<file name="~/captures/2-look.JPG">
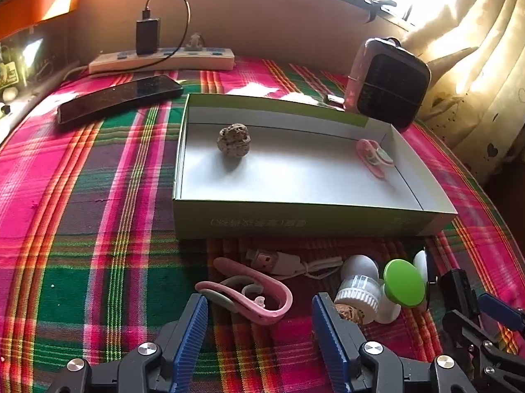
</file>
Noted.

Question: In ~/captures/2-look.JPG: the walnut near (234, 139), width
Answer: About 0.026 metres across.

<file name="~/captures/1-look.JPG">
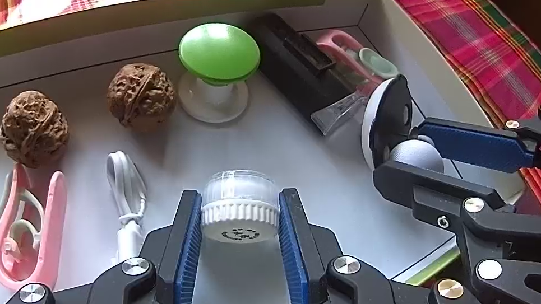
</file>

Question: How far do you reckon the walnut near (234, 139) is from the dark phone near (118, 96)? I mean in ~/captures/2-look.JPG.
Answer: 0.179 metres

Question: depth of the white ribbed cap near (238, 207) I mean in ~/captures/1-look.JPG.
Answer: The camera is 0.105 metres from the white ribbed cap near (238, 207).

